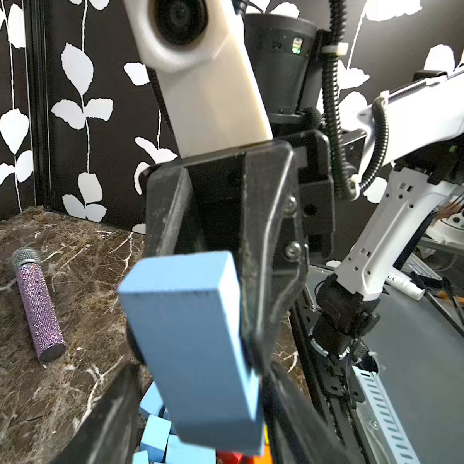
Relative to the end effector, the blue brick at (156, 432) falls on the left.
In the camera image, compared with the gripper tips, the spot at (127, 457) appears lower.
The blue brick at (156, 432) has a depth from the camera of 0.313m.
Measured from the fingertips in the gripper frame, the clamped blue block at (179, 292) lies 0.005m to the left, 0.046m up and 0.013m back.
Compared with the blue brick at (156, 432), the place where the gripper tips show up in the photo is higher.
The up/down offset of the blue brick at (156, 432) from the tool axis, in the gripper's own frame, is 0.262m down.
